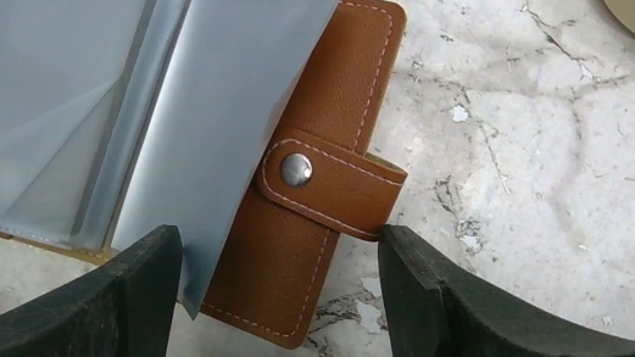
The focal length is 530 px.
the brown leather card holder at (291, 222) sideways correction (centimetres; use signs: + is right) = 0.3
